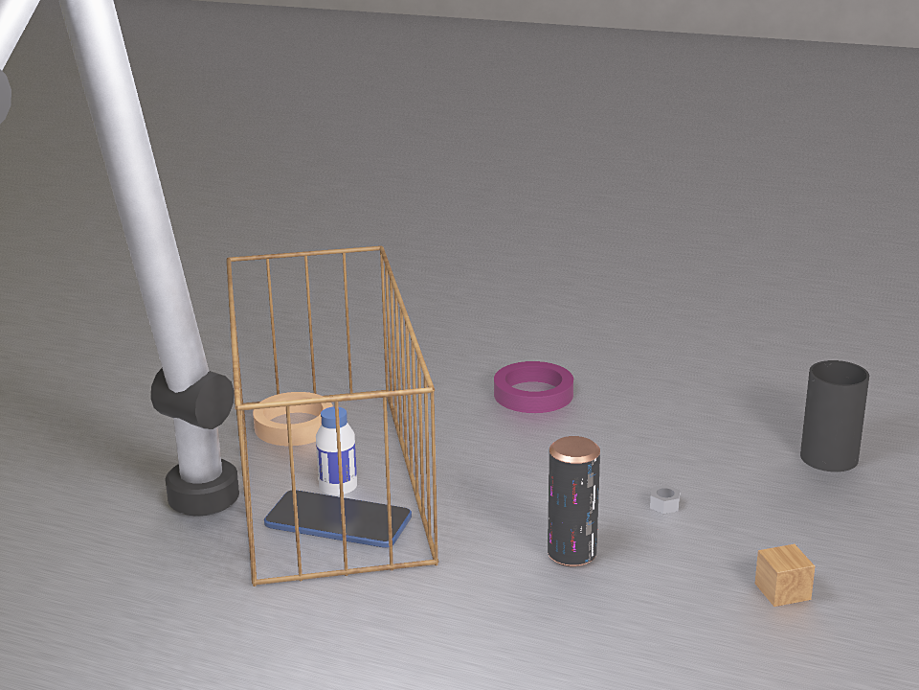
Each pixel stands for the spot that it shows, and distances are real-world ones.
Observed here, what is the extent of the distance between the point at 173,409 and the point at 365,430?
0.982ft

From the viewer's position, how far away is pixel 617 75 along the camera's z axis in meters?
3.383

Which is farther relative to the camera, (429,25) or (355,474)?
(429,25)

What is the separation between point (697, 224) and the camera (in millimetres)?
2379

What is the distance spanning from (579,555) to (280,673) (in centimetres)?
34.2

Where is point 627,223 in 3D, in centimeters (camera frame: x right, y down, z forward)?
(30.0, -21.7, 238.8)

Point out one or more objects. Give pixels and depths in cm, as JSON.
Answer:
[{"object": "nut", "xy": [664, 499], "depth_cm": 151.1}, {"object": "phone", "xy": [327, 518], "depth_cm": 150.1}]

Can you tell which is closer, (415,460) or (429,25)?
(415,460)

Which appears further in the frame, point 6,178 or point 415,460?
point 6,178

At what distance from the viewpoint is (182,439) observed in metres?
1.502

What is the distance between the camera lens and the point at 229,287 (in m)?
1.588

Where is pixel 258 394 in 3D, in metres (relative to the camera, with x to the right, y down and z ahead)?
(-0.270, 0.066, 1.800)

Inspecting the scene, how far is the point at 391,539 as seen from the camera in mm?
1405

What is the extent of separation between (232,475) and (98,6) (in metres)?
0.558

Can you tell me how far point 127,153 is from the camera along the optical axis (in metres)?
1.313

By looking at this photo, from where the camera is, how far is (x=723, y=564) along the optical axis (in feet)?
4.670

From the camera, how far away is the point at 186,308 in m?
1.426

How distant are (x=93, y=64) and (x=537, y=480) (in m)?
0.692
